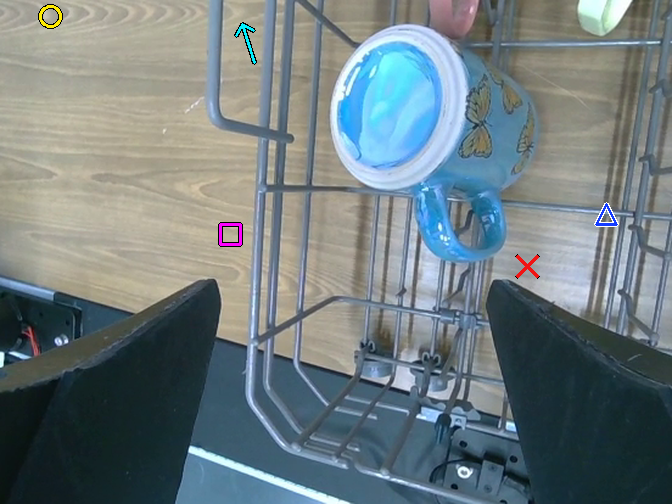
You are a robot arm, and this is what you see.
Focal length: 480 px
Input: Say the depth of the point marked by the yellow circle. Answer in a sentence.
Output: From the lens, the point marked by the yellow circle is about 20.7 in away.
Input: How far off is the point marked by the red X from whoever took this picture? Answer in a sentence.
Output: The distance from the camera to the point marked by the red X is 13.2 in.
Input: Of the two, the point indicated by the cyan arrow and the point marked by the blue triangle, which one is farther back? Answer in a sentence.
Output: Ranking the point indicated by the cyan arrow and the point marked by the blue triangle by depth, the farther comes out as the point indicated by the cyan arrow.
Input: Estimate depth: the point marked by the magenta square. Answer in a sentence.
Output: The estimated depth of the point marked by the magenta square from the camera is 17.8 in.
